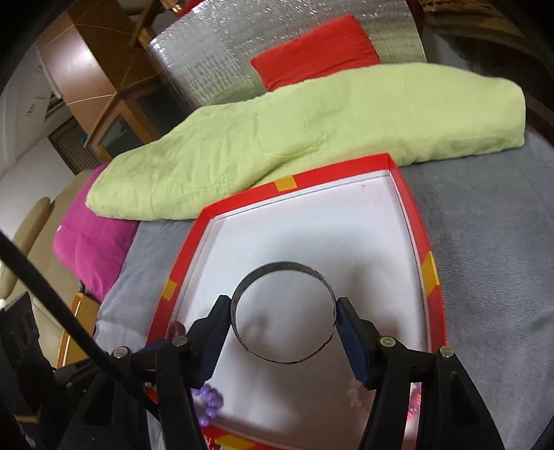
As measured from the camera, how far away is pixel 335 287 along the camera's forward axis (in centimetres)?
16.5

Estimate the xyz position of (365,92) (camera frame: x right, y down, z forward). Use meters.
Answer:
(0.117, -0.209, 0.222)

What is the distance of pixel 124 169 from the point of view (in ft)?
1.181

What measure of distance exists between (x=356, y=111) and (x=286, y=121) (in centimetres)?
9.5

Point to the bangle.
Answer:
[284, 273]

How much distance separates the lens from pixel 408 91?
0.184 meters

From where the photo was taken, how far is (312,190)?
24.7 centimetres

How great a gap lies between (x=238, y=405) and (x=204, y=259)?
188 mm

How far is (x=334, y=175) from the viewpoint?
227 millimetres

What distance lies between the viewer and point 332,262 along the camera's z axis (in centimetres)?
18.0

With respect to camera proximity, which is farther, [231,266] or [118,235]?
[118,235]

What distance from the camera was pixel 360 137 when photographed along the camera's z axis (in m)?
0.212

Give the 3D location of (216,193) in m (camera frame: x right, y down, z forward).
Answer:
(-0.093, -0.073, 0.295)

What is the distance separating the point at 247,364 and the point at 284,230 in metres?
0.141

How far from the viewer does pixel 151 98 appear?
632 millimetres

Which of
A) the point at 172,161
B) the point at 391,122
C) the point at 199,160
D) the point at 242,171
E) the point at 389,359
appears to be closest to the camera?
the point at 389,359

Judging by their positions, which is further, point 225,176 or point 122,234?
point 122,234

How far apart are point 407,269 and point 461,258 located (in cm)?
5.3
